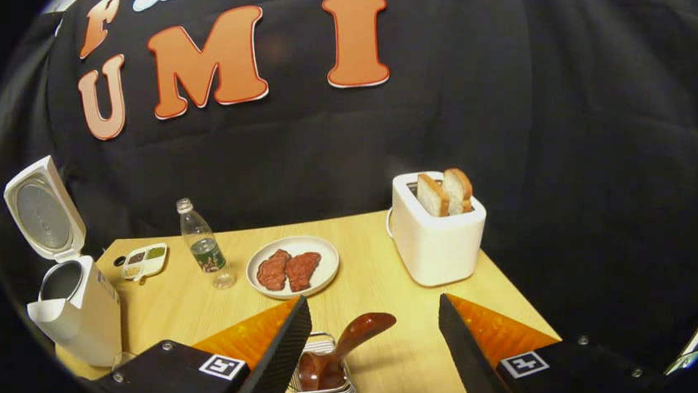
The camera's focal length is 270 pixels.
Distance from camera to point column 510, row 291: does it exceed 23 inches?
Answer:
no
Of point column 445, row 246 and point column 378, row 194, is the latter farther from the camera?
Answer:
yes
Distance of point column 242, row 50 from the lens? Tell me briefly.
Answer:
About 22.0 inches from the camera.
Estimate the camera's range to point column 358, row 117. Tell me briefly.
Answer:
27.7 inches, roughly.
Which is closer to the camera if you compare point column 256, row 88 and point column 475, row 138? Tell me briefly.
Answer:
Going with point column 256, row 88.
